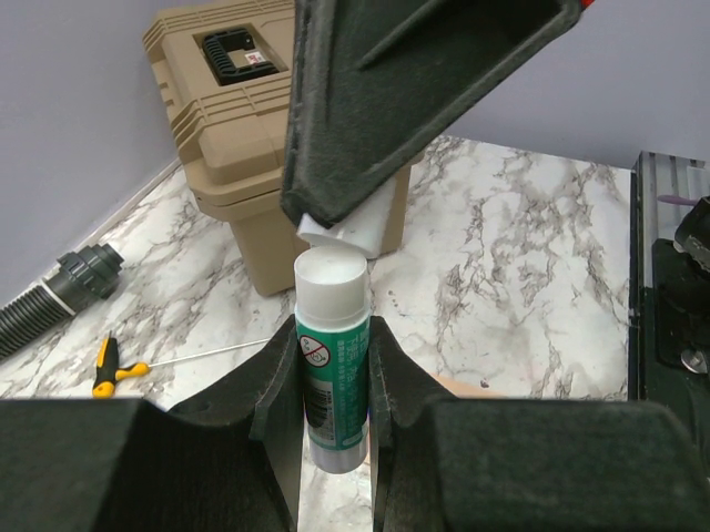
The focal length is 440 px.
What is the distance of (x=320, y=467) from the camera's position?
0.310 ft

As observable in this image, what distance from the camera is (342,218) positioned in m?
0.095

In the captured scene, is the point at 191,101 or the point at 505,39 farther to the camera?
the point at 191,101

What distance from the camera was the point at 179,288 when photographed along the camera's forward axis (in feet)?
1.843

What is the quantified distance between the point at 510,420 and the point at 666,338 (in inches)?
21.89

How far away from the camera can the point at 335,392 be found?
4.60 inches

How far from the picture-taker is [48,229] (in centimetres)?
58.9

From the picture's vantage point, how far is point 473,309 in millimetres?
524

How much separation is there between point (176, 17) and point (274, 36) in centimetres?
16.6

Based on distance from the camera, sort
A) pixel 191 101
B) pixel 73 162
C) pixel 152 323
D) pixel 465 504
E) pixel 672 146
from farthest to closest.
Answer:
pixel 672 146 → pixel 73 162 → pixel 152 323 → pixel 191 101 → pixel 465 504

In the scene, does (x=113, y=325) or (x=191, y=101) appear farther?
(x=113, y=325)

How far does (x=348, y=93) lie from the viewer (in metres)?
0.097

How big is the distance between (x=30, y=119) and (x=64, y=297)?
23.2 cm

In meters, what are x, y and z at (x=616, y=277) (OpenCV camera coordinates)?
(0.328, 0.008, 0.549)

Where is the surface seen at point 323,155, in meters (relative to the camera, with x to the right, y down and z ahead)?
(-0.008, -0.025, 0.094)

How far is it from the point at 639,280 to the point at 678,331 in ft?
0.267

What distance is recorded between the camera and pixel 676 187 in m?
0.653
